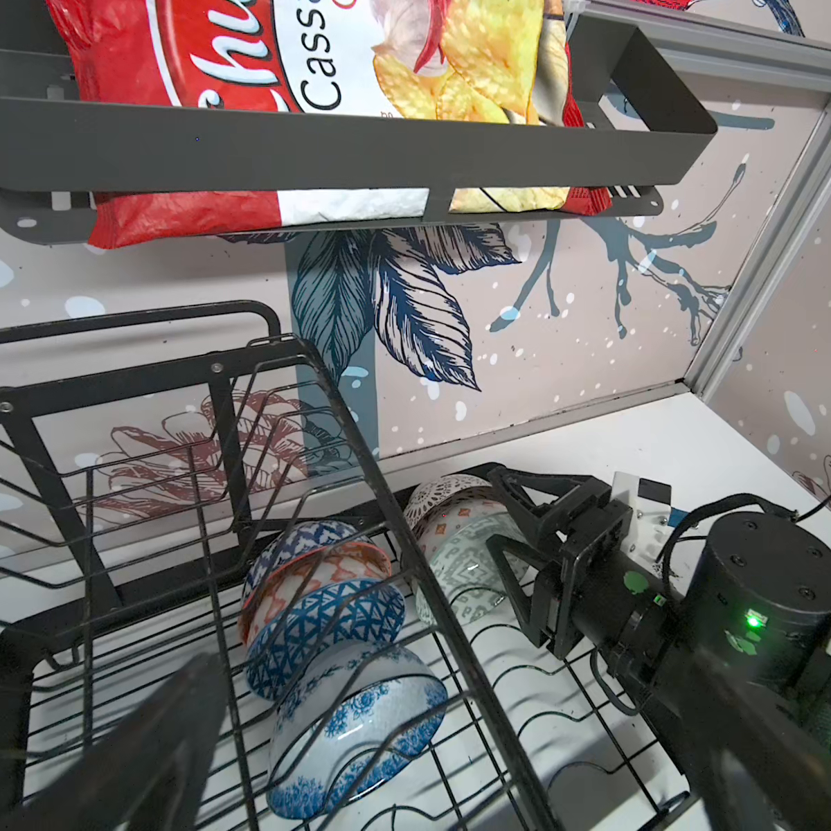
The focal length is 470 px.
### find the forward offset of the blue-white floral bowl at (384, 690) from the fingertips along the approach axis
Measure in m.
0.115 m.

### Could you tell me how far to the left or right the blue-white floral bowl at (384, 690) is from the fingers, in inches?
Left: 1.4 in.

